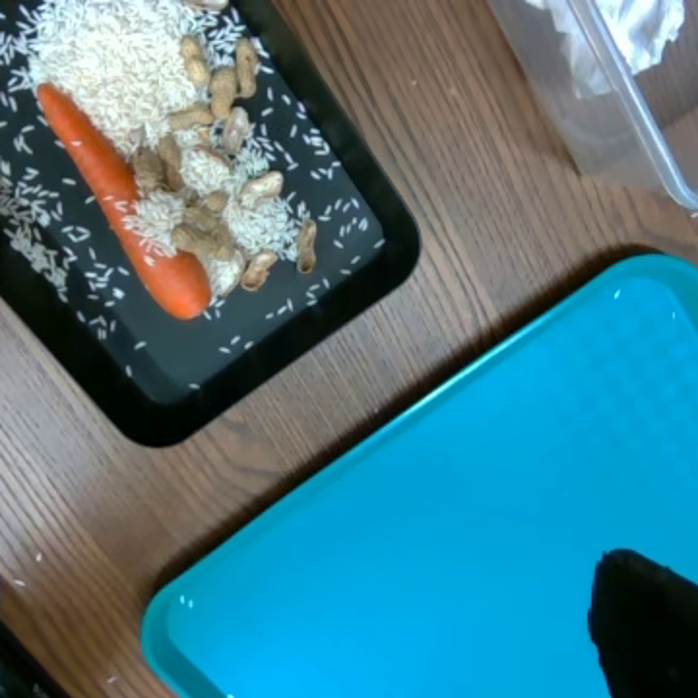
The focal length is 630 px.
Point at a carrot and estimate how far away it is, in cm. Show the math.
Position in the image: (173, 278)
Edges: (46, 84), (198, 313)
Size in the image = sqrt((198 - 46)^2 + (313 - 84)^2) = 275 px
Actual size: about 13.5 cm
Depth = focal length * actual size / size in the image = 630 * 13.5 / 275 = 30.9 cm
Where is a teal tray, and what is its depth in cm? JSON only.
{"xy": [605, 443], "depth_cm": 39.9}
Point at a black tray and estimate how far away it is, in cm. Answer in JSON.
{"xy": [161, 386], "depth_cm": 36.6}
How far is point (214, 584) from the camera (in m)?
0.41
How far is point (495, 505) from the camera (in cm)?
40.5
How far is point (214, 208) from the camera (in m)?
0.33
